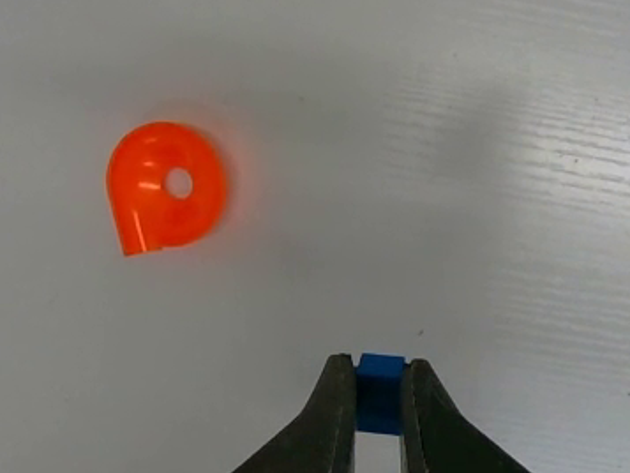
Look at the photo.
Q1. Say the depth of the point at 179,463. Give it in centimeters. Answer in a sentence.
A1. The point at 179,463 sits about 30.8 centimetres away.

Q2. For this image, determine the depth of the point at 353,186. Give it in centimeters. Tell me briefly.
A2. Looks like 27.4 centimetres.

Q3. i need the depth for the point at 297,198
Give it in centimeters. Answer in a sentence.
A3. It's roughly 28.0 centimetres from the lens.

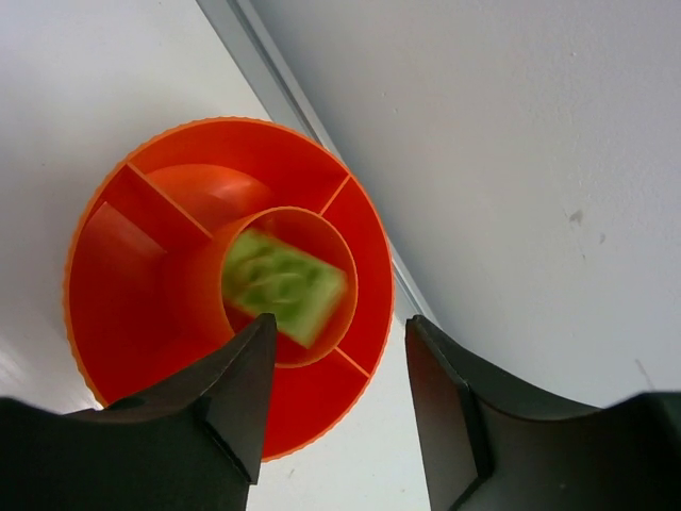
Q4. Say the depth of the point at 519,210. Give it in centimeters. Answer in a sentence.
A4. The point at 519,210 sits about 29.9 centimetres away.

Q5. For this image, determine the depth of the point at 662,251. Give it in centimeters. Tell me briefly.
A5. Looks like 25.7 centimetres.

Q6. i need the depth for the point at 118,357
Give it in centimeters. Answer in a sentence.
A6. It's roughly 19.3 centimetres from the lens.

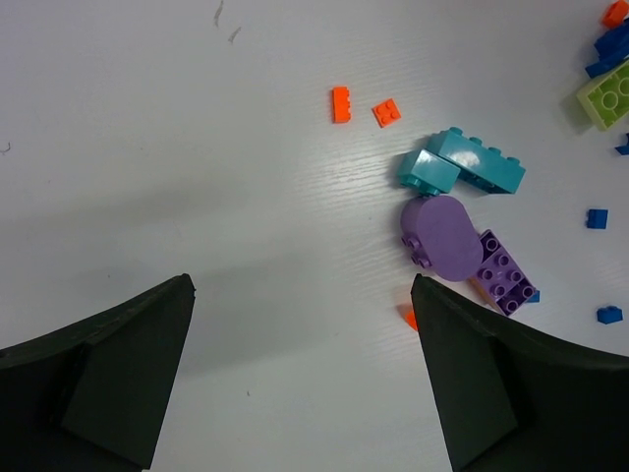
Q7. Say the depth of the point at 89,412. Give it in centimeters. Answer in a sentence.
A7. The point at 89,412 sits about 8.3 centimetres away.

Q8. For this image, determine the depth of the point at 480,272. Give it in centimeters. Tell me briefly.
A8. Looks like 28.2 centimetres.

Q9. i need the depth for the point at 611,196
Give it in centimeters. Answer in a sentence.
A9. It's roughly 30.9 centimetres from the lens.

